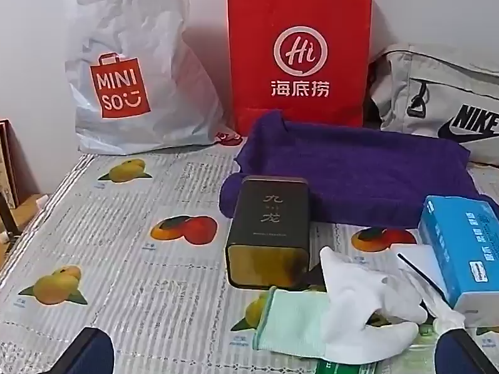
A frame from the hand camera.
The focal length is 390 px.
**Question:** A crop window is centered on the mint-green sock located at (291, 318). To re-center it on the blue tissue pack, which way should it slide, left or right?
(A) right
(B) left
**Answer:** (A)

**Question:** Would pulling the blue tissue pack to the left bring it closer to the centre of the photo?
(A) no
(B) yes
**Answer:** (B)

**Question:** Suppose the picture is shown in a mirror. Does the white glove then appear on the left?
(A) no
(B) yes
**Answer:** (B)

